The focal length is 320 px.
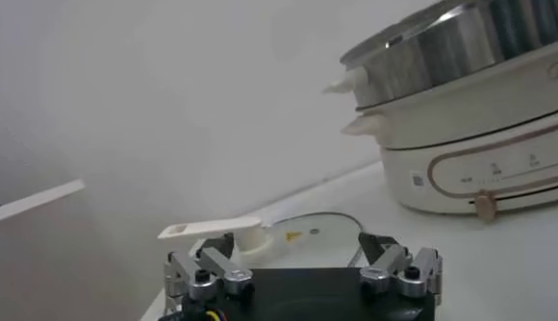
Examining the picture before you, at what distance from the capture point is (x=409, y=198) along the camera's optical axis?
1.287ft

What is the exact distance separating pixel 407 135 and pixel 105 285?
0.852m

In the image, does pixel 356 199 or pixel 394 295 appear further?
pixel 356 199

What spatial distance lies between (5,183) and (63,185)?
1.336ft

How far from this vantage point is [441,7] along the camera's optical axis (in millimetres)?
289

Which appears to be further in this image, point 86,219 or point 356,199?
point 86,219

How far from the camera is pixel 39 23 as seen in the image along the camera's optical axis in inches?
28.59

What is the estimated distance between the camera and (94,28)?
0.724 meters

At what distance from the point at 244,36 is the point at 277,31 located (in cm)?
7.4

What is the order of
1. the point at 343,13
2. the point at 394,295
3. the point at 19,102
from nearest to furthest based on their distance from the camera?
the point at 394,295 → the point at 343,13 → the point at 19,102

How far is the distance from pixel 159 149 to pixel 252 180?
9.35 inches

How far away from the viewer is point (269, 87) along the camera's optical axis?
0.735m

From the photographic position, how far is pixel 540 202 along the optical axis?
29.2cm

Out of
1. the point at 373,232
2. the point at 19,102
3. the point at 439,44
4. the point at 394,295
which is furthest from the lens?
the point at 19,102

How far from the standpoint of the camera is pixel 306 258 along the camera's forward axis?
40.3cm

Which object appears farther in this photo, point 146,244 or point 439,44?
point 146,244

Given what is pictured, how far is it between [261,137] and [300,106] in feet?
0.388

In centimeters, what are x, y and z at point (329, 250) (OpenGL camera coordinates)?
(6.3, -11.3, -39.5)

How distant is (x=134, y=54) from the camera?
73.2 centimetres

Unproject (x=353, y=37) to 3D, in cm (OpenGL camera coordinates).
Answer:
(16.6, 27.5, -71.1)

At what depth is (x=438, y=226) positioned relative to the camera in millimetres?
349

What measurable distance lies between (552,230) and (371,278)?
0.741ft

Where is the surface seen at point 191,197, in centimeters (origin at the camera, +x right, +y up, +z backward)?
(-21.5, -9.2, -78.3)
